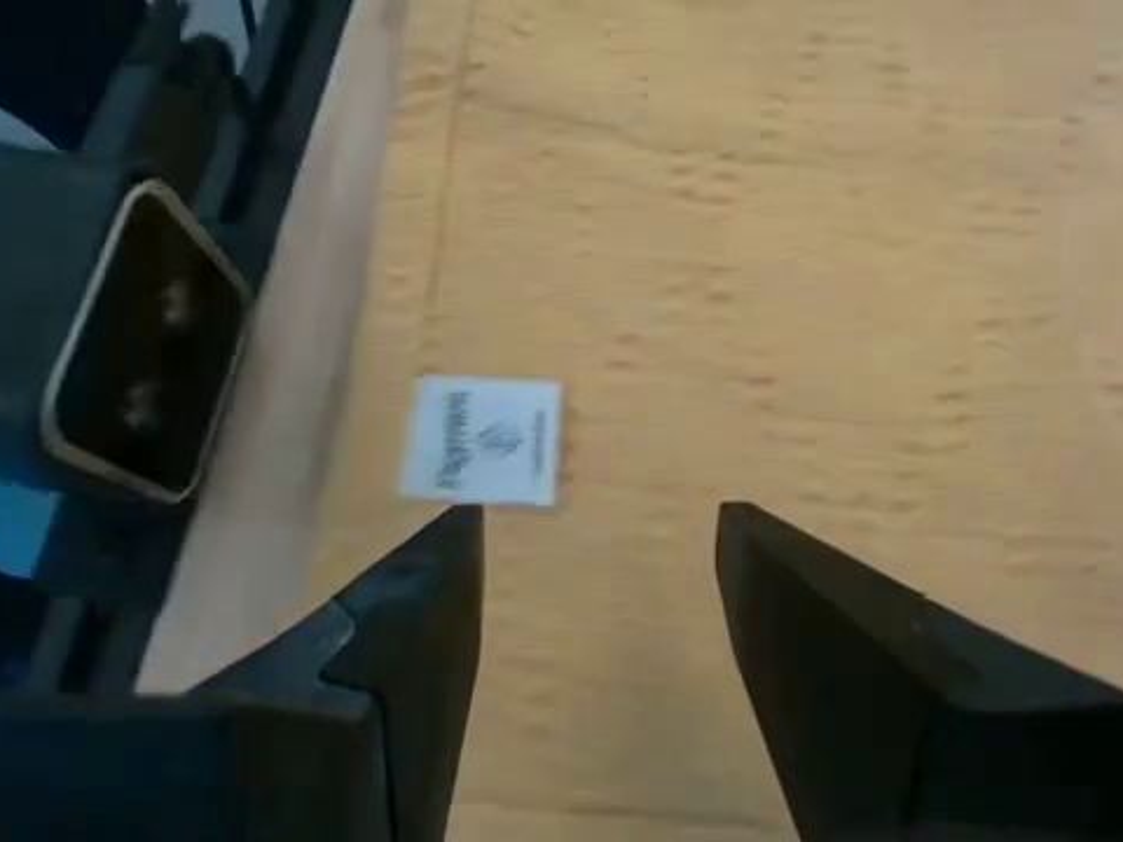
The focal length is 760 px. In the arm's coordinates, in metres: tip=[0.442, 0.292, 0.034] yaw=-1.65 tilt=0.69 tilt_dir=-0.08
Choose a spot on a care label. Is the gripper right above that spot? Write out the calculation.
Care label: pixel (483, 440)
Where the gripper would land: (588, 579)
Gap right in the image: about -0.020 m
Gap up in the image: about 0.026 m
Image right, in the arm's axes = (cos(yaw), sin(yaw)) = (cos(-1.65), sin(-1.65)) = (-0.079, -0.997)
Image up, in the arm's axes = (-sin(yaw), cos(yaw)) = (0.997, -0.079)
Move = gap right * image right + gap up * image up = -0.020 * (-0.079, -0.997) + 0.026 * (0.997, -0.079) = (0.028, 0.018) m
New position = tip + move = (0.442, 0.292) + (0.028, 0.018) = (0.470, 0.310) m
Length of the move = sqrt(0.028^2 + 0.018^2) = 0.033 m
Lined up (within 0.02 m)? 0.033 >= 0.02, so no
